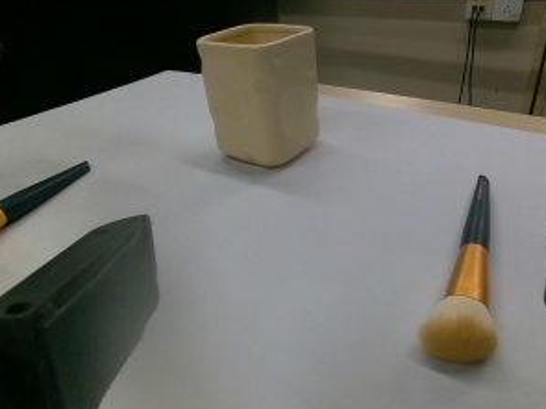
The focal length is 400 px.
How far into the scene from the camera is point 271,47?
306mm

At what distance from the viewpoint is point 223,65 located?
329 mm

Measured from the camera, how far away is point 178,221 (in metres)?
0.31

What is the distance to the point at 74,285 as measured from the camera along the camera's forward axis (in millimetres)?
65

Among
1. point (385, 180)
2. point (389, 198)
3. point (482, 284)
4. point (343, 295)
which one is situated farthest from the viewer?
point (385, 180)

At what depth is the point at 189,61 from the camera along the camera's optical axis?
3.756 ft

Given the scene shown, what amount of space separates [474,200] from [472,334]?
127 mm

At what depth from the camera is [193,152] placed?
415 millimetres

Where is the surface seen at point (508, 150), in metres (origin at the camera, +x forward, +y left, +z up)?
(0.346, -0.215, 0.049)

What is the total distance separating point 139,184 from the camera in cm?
37.1

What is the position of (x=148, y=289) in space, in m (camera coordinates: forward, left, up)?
(0.086, 0.025, -0.018)

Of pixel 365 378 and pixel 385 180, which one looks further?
pixel 385 180

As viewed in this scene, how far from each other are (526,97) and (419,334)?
1392 mm

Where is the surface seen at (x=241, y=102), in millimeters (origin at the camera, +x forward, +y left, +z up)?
(337, 25, 84)

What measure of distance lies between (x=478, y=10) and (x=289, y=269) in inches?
52.25

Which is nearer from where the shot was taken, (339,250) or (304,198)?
(339,250)

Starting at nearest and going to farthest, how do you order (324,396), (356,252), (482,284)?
1. (324,396)
2. (482,284)
3. (356,252)

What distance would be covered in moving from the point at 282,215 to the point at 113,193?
0.16 m

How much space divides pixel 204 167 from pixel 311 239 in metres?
0.15

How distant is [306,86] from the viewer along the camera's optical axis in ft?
1.15

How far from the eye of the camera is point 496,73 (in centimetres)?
128.3

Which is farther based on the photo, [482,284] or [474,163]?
[474,163]

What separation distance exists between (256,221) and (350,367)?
138 millimetres
